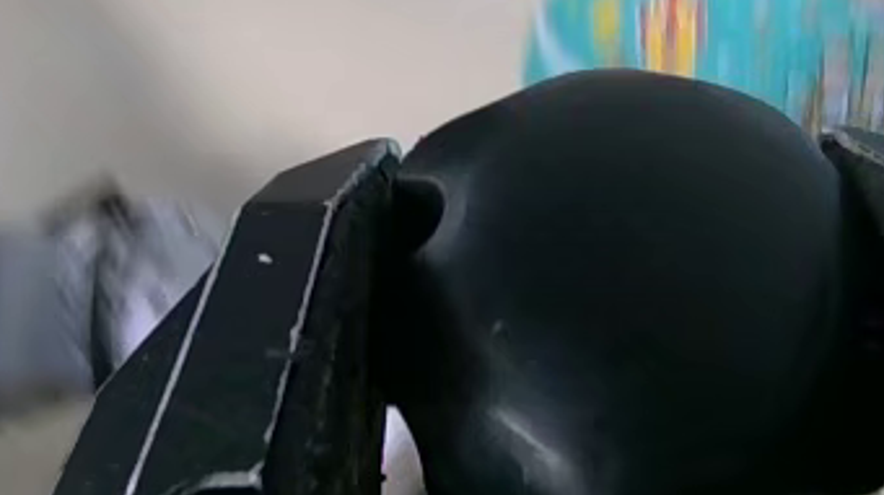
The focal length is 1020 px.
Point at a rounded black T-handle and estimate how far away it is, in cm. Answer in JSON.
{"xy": [628, 351], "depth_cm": 7.4}
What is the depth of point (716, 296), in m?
0.077
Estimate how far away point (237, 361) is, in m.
0.063
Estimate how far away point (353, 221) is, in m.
0.080
